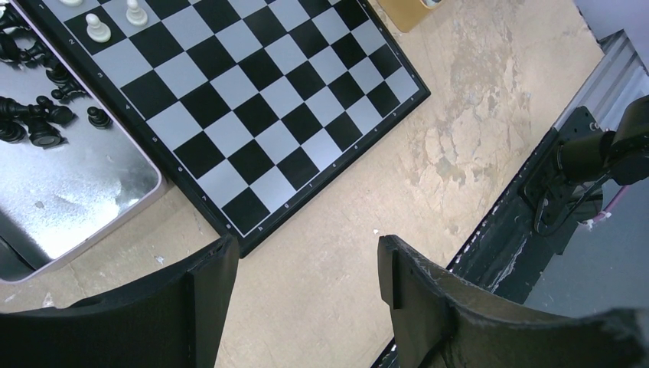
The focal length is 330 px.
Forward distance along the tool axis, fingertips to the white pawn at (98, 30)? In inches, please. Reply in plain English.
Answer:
The remaining forward travel before the fingers are even with the white pawn at (98, 30) is 7.3 in.
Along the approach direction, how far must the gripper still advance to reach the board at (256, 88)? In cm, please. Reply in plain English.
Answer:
The along-axis distance from the fingertips to the board at (256, 88) works out to 19.6 cm.
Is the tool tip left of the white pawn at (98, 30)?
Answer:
no
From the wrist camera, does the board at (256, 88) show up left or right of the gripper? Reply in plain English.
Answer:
To center on the board at (256, 88), the arm must translate left.
